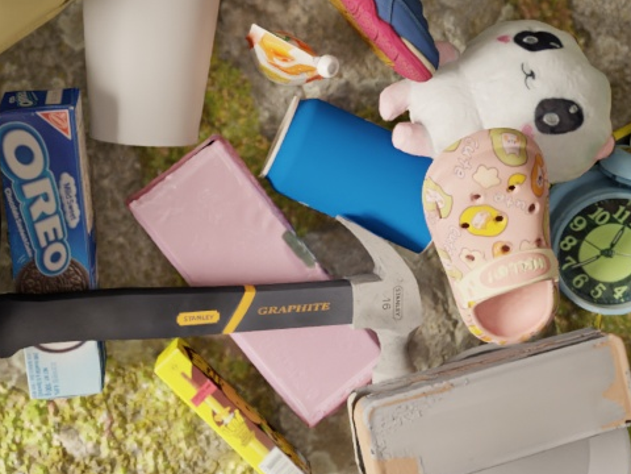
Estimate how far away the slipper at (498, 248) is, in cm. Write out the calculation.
Edges: (475, 131), (517, 343)
Physical size parallel to the image plane ≈ 15.7 cm
Size in the image = √((517 − 475)² + (343 − 131)²) = 216 px
Focal length ≈ 1210 px
Distance from the camera = focal length × physical size / size in the image = 1210 × 15.7 / 216 = 87.9 cm
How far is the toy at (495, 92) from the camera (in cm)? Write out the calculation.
Edges: (379, 98), (613, 143)
Physical size parallel to the image plane ≈ 18.3 cm
Size in the image = √((613 − 379)² + (143 − 98)²) = 238 px
Distance from the camera = focal length × physical size / size in the image = 1210 × 18.3 / 238 = 93.0 cm
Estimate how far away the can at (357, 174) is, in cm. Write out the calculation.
Edges: (262, 171), (431, 242)
Physical size parallel to the image plane ≈ 14.2 cm
Size in the image = √((431 − 262)² + (242 − 171)²) = 183 px
Distance from the camera = focal length × physical size / size in the image = 1210 × 14.2 / 183 = 93.9 cm
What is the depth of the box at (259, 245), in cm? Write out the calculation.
Edges: (167, 169), (346, 397)
Physical size parallel to the image plane ≈ 22.4 cm
Size in the image = √((346 − 167)² + (397 − 169)²) = 290 px
Distance from the camera = focal length × physical size / size in the image = 1210 × 22.4 / 290 = 93.5 cm
